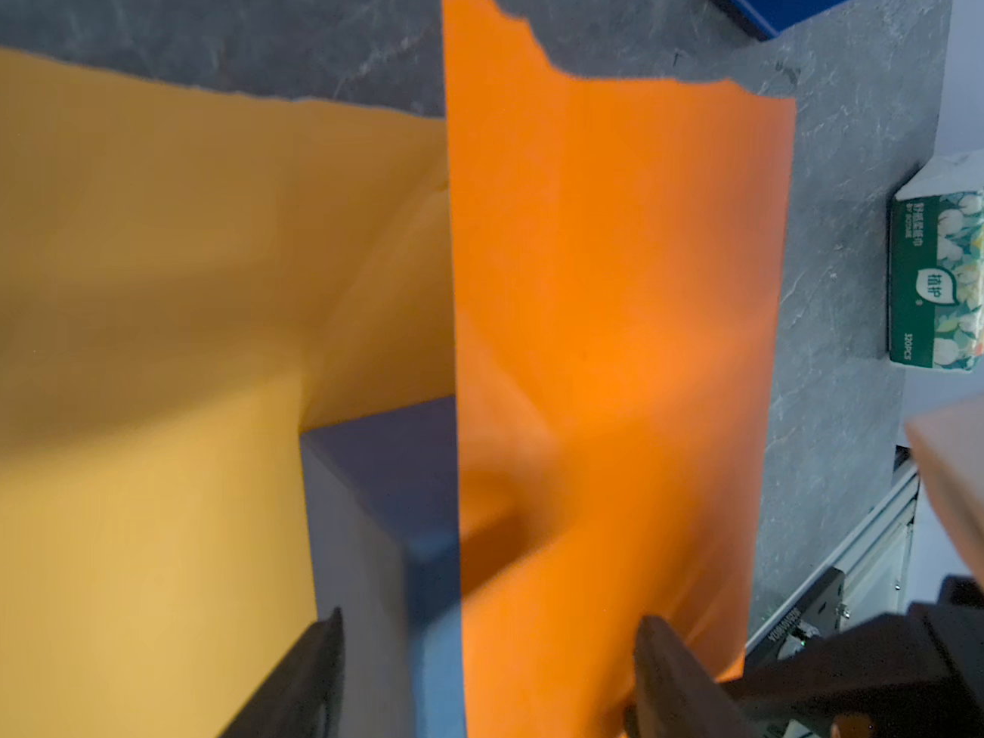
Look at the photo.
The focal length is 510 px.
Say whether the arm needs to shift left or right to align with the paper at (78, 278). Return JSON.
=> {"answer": "left"}
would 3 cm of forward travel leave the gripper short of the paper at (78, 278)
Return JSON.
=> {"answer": true}
